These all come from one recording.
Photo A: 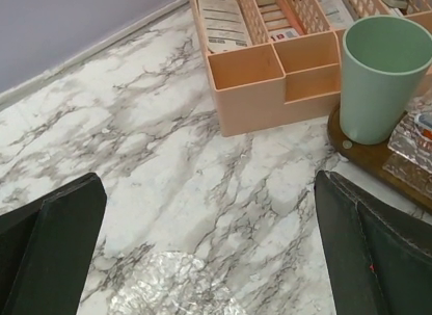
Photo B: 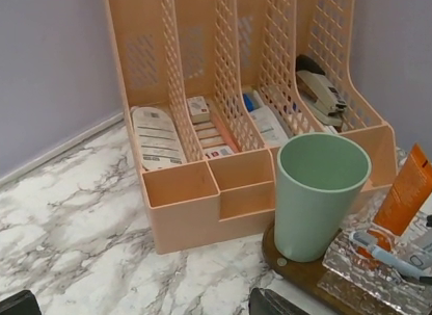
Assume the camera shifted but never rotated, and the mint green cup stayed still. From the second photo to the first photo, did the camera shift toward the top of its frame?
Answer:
no
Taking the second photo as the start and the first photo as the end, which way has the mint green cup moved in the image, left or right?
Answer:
right
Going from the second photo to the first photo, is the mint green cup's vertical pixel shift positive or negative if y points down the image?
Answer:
negative
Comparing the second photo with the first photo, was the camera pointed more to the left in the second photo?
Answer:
no
